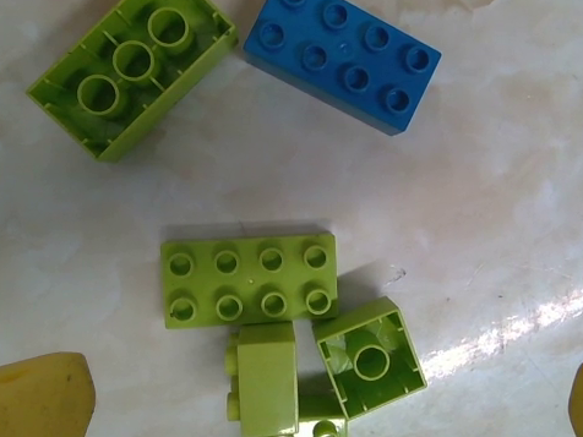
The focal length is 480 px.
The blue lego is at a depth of 166 millimeters.
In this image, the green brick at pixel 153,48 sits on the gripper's left.
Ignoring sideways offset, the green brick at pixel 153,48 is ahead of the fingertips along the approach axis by 98 millimeters.
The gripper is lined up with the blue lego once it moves 1 millimeter right and 47 millimeters up.
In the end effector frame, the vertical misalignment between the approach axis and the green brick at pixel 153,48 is 49 millimeters up.
